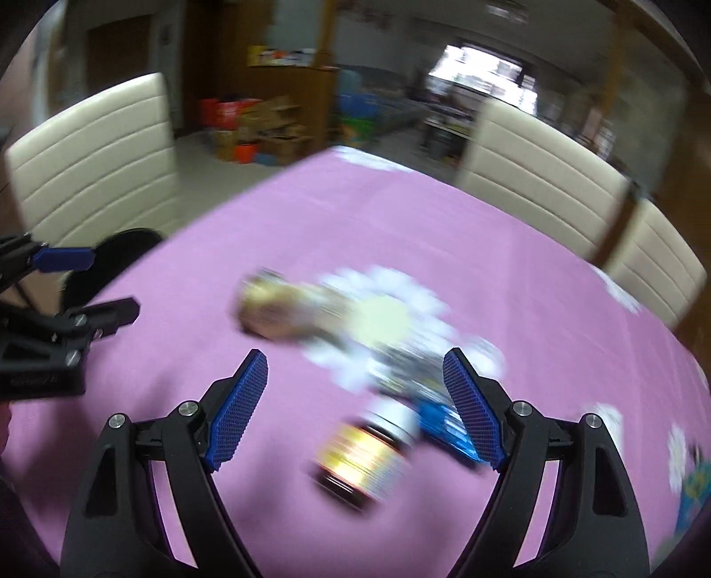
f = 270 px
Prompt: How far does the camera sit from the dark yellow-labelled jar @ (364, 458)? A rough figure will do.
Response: 13 cm

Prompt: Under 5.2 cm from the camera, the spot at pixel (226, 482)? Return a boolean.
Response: false

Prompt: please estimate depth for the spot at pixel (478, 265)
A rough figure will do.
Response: 32 cm

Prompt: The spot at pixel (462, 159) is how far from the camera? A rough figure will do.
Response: 277 cm

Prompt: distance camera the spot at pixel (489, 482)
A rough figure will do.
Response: 15 cm

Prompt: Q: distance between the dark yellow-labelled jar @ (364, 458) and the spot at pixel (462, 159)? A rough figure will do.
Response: 331 cm

